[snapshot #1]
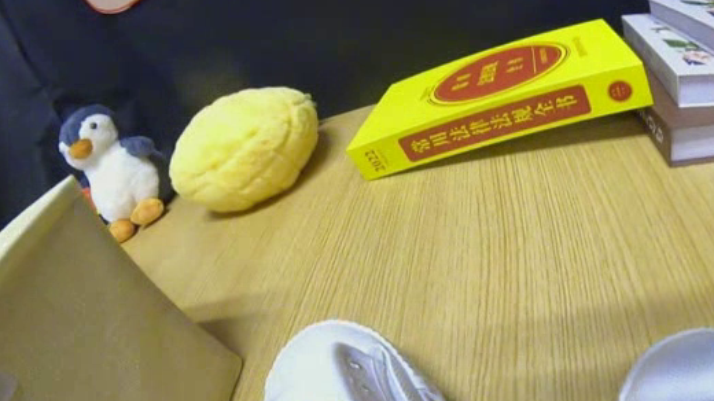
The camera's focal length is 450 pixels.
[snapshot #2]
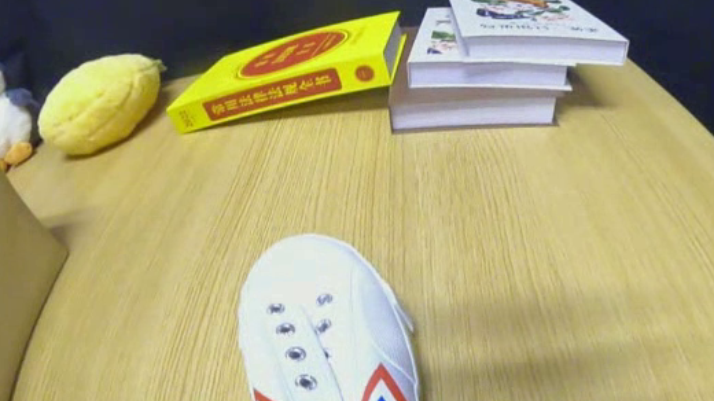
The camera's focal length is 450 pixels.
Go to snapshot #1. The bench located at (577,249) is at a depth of 23.8 centimetres.
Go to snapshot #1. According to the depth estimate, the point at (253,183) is 43.8 centimetres from the camera.
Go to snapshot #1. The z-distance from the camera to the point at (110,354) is 18.3 centimetres.
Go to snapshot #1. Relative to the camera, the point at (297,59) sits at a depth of 68.3 centimetres.
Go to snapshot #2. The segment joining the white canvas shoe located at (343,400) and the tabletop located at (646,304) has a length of 18.2 centimetres.
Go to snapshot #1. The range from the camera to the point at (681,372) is 11.9 centimetres.
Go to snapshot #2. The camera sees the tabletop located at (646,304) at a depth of 21.2 centimetres.
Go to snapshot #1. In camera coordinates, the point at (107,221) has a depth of 58.5 centimetres.
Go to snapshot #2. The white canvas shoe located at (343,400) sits 15.5 centimetres from the camera.
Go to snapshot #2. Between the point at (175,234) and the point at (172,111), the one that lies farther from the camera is the point at (172,111).
